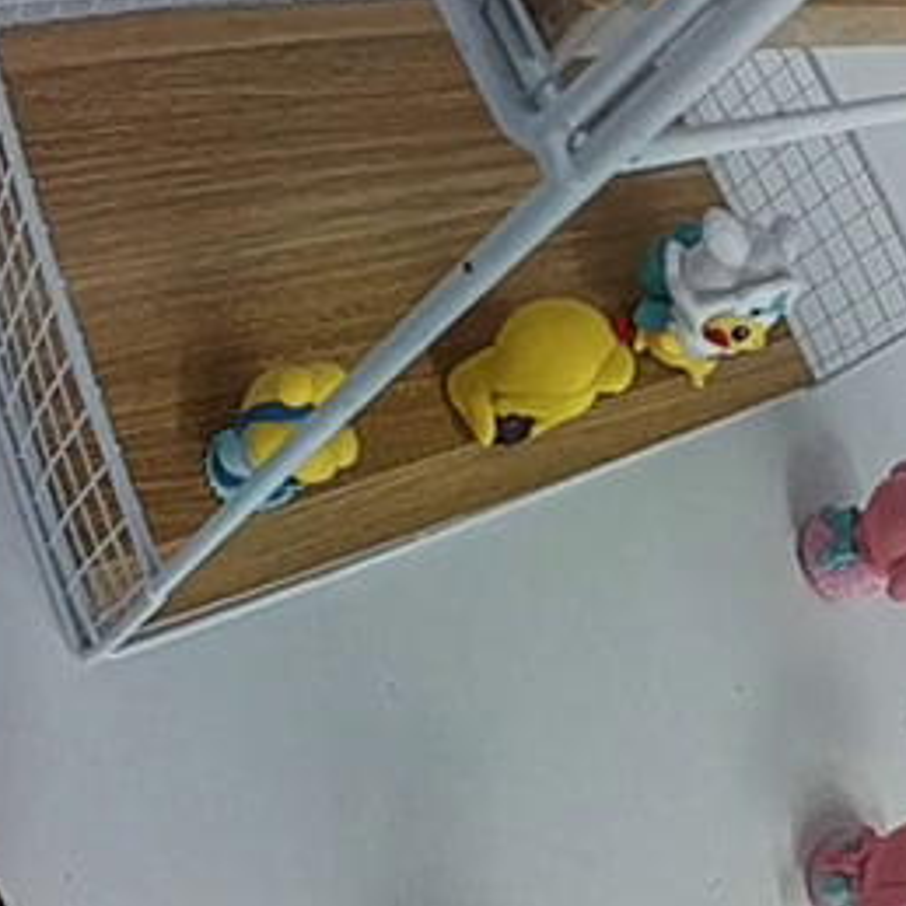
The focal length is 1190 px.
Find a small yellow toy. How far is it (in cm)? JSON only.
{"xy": [557, 355], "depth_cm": 33.5}
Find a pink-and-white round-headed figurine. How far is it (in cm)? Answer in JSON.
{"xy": [900, 547], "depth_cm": 40.6}
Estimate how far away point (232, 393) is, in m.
0.332
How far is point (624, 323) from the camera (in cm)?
41.9
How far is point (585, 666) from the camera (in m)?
0.371
